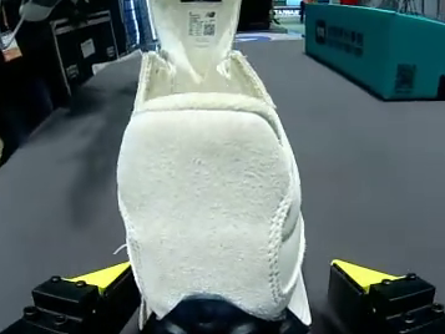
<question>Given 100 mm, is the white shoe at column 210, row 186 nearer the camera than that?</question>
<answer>Yes</answer>
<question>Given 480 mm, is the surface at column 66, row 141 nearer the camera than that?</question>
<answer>Yes</answer>
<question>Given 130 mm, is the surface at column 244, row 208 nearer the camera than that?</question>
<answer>Yes</answer>
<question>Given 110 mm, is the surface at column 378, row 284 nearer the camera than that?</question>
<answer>Yes</answer>
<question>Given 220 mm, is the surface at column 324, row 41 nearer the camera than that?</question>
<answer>No</answer>
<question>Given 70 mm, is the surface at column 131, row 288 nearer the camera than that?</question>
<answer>No</answer>
